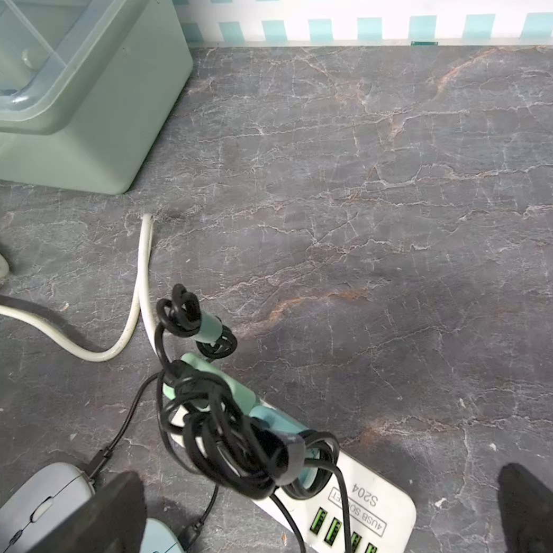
Suppose this photo were printed on window glass so it reads correctly from indoors. Seen from indoors, is the mouse at [56, 490] to the right or left of the white power strip at [384, 513]? -> left
In the camera image, is it false that the mouse at [56, 490] isn't on the white power strip at [384, 513]'s left? -> yes
